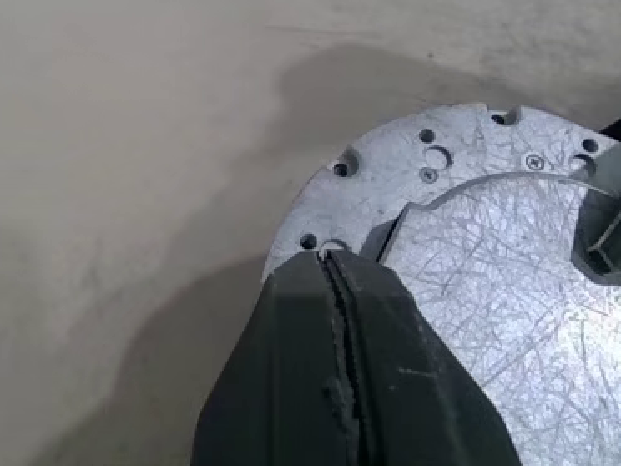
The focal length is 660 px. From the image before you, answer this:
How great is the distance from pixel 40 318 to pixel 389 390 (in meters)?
0.107

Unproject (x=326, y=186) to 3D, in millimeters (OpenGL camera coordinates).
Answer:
(3, 8, -118)

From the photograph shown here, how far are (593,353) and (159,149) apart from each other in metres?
0.126

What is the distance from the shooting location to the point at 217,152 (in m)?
0.188

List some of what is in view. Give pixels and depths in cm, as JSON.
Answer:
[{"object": "grey lid", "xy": [565, 359], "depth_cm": 10.5}]

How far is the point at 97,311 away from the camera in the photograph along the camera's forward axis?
0.494 feet

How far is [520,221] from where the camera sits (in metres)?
0.116

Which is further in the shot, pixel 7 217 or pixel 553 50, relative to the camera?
pixel 553 50

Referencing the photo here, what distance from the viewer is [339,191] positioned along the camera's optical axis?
0.386ft

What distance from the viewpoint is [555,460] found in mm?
98

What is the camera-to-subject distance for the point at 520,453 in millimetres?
98

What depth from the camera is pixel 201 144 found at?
18.9 centimetres

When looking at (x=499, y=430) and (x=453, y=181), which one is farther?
(x=453, y=181)

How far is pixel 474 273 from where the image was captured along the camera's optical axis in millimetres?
109

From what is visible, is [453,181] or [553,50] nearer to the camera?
[453,181]

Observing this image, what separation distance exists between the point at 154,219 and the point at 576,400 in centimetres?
10.9

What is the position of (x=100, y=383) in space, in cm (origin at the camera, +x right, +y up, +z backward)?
(-4.5, -3.2, -13.9)
